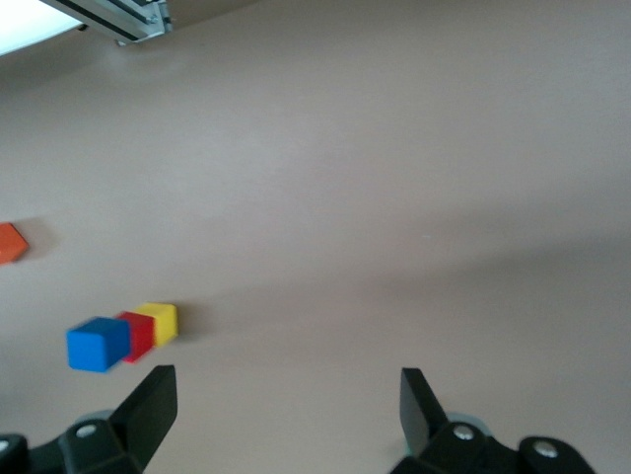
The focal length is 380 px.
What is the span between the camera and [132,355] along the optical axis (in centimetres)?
49.8

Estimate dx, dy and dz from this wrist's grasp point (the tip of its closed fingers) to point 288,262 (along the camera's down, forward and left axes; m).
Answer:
(-0.026, 0.386, 0.032)

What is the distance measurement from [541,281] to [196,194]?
48.9 centimetres

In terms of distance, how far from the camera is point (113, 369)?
633mm

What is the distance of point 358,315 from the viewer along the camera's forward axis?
0.548 m

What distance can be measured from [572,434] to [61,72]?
35.21 inches

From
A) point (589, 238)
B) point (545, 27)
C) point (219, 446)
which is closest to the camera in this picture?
point (545, 27)

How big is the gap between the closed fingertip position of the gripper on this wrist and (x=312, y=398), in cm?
45.8

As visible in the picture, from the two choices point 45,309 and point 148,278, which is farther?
point 45,309

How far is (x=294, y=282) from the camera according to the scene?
0.554m

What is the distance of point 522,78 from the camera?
0.460m

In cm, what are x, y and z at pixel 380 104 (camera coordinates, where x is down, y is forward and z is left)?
(-17.3, 49.1, -8.0)

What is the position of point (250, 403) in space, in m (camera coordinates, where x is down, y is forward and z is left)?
(0.261, 0.601, 0.106)

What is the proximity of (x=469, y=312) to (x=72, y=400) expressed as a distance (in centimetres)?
67.5

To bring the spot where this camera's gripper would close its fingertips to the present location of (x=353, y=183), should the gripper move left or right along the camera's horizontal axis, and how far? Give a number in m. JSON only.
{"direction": "right", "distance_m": 0.059}

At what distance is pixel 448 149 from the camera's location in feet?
1.602

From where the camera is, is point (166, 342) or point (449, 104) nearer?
point (449, 104)

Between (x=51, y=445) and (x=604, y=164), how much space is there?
0.575 meters

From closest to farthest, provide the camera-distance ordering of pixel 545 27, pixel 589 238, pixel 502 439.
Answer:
1. pixel 545 27
2. pixel 589 238
3. pixel 502 439

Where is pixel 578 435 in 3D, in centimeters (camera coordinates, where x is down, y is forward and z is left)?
(27.5, 52.7, -36.3)

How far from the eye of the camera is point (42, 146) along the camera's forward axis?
0.579 metres

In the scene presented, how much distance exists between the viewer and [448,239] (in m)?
0.509

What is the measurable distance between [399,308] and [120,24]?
515mm

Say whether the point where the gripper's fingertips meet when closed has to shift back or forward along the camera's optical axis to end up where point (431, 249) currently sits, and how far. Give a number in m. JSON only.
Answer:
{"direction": "forward", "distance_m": 0.351}

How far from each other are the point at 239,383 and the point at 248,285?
16.3cm

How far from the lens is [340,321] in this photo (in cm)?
55.3
